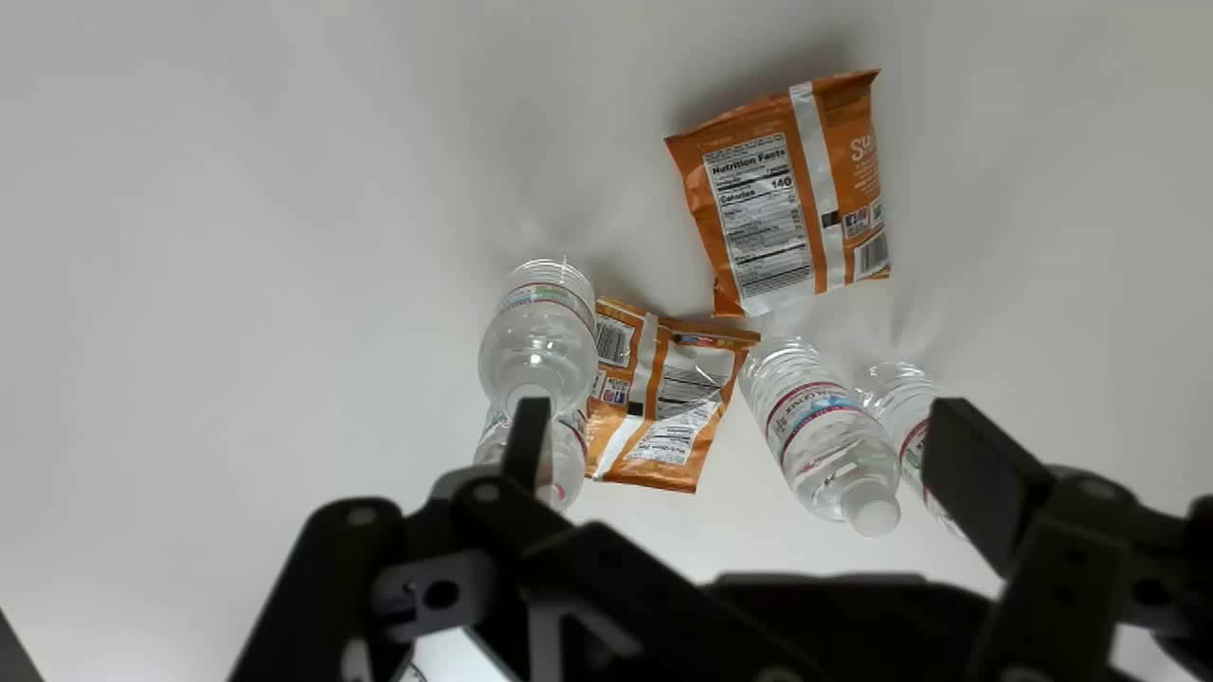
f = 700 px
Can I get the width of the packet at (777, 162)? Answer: about 12.3 cm
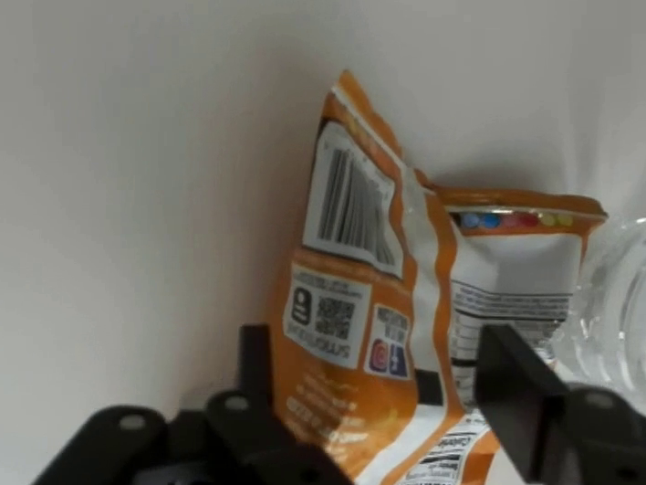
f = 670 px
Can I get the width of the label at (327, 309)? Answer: about 2.0 cm
